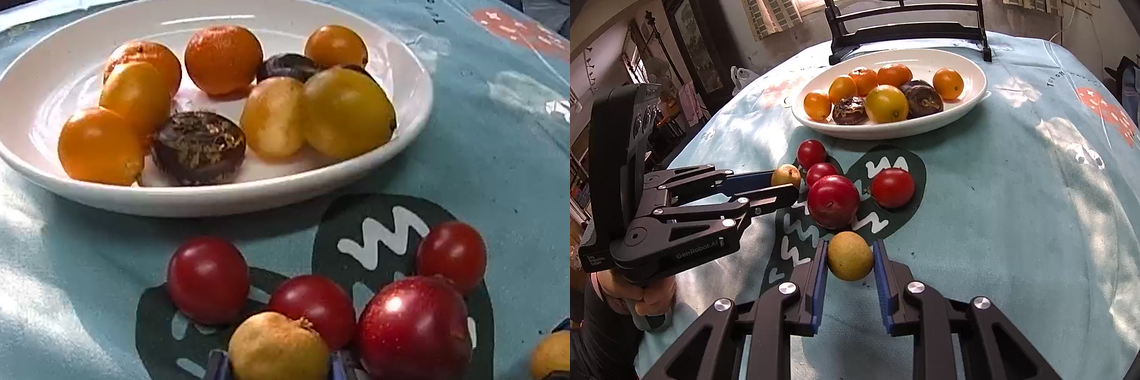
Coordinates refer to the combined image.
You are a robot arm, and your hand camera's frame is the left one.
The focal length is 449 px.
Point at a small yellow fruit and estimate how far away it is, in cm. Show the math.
Pixel: (277, 359)
Opposite edges: (229, 360), (329, 360)
Span in pixels = 329 − 229 = 100 px
Real span ≈ 2.7 cm
Distance from the camera = focal length × real span ÷ span in pixels = 449 × 2.7 ÷ 100 = 12.1 cm
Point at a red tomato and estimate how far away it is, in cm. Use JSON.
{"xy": [314, 306], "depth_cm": 14.5}
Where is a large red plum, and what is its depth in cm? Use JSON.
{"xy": [415, 334], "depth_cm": 12.8}
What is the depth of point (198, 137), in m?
0.186
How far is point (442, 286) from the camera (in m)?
0.136
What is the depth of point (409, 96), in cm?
23.3
